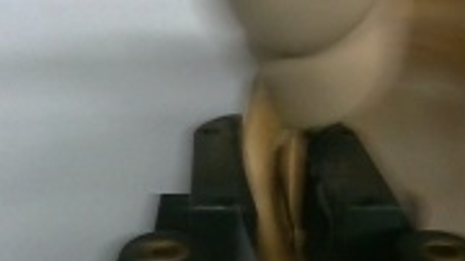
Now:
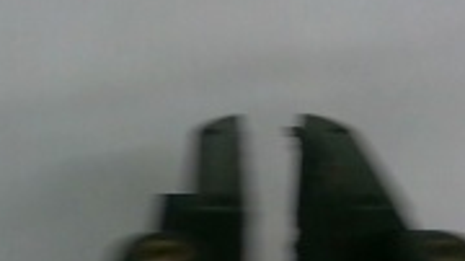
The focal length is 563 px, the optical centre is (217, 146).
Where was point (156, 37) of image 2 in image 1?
out of view
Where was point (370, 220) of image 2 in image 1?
on the gripper
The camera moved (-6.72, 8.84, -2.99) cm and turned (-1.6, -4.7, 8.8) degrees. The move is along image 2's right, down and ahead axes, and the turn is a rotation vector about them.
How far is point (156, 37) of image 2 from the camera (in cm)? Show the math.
Match in image 1: out of view, so can't triangulate
Estimated depth ≈ 17.6 cm
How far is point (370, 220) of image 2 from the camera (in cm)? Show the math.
Match in image 1: it moves with the camera, so can't triangulate
Estimated depth ≈ 8.1 cm
